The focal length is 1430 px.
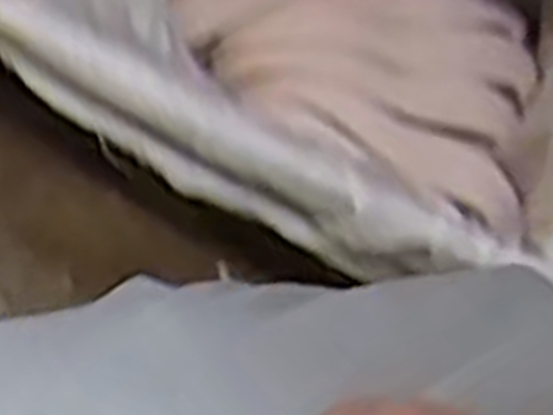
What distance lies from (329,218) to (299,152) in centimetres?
5.0

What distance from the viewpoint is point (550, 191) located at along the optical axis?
1.009 m

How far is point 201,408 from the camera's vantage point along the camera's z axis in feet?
1.623

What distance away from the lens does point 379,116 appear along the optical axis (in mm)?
1234

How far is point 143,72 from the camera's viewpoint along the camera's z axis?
942 mm

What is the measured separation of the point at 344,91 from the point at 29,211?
376mm

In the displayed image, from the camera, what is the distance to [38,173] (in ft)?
4.597

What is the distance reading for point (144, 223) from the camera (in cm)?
136.5

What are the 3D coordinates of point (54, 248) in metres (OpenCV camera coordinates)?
(-0.224, 0.042, 1.438)

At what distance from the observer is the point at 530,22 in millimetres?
1306

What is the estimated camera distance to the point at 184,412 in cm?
49.1

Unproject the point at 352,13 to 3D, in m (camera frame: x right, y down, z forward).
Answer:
(0.067, -0.169, 1.248)

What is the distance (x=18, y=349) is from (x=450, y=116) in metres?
0.695

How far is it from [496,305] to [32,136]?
0.746 metres

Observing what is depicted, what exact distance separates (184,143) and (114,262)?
17.99 inches

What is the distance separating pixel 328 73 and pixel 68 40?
34.0 centimetres

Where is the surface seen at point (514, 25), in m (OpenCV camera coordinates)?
(0.209, -0.160, 1.275)

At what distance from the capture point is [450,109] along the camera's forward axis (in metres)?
1.248
